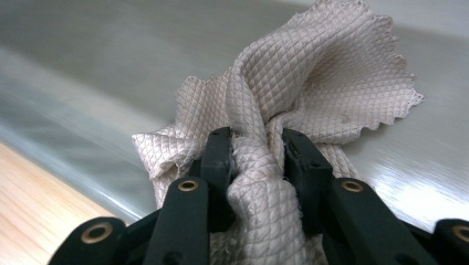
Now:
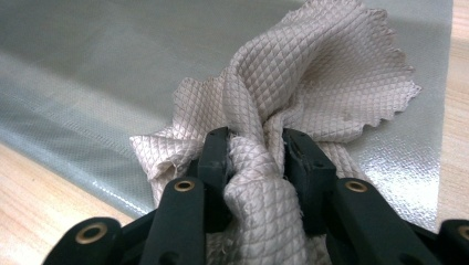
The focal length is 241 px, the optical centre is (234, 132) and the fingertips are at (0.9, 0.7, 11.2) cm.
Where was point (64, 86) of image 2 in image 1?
[78, 90]
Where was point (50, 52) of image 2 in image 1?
[64, 54]
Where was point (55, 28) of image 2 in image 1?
[69, 28]
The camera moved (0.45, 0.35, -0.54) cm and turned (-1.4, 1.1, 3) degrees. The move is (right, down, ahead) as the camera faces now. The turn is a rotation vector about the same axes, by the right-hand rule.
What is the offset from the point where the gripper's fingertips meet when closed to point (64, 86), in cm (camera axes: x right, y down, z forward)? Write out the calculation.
In image 1: (78, 90)
Lens distortion: small
Without the rotation = (78, 90) rotated by (1.4, -1.1, -3) degrees = (68, 92)
Disparity in y = 92 - 86 = 6 px, too small to triangulate
Depth by eye: about 16.0 cm
Right of the camera = (x - centre x) * depth / focal length = (64 - 234) * 16.0 / 241 = -11.3 cm
Down from the camera = (y - centre y) * depth / focal length = (86 - 132) * 16.0 / 241 = -3.1 cm
Offset = (right, down, depth) - fingertips = (-11.3, -3.1, 16.0) - (0.9, 0.7, 11.2) = (-12.2, -3.8, 4.8) cm
Would the fingertips close on that exact spot? no
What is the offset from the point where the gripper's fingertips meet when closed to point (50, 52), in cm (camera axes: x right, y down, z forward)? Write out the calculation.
In image 1: (64, 54)
Lens distortion: small
Without the rotation = (64, 54) rotated by (1.4, -1.1, -3) degrees = (51, 56)
Disparity in y = 56 - 52 = 4 px, too small to triangulate
Depth by eye: about 18.2 cm
Right of the camera = (x - centre x) * depth / focal length = (50 - 234) * 18.2 / 241 = -13.9 cm
Down from the camera = (y - centre y) * depth / focal length = (52 - 132) * 18.2 / 241 = -6.0 cm
Offset = (right, down, depth) - fingertips = (-13.9, -6.0, 18.2) - (0.9, 0.7, 11.2) = (-14.8, -6.7, 7.0) cm
Would the fingertips close on that exact spot? no
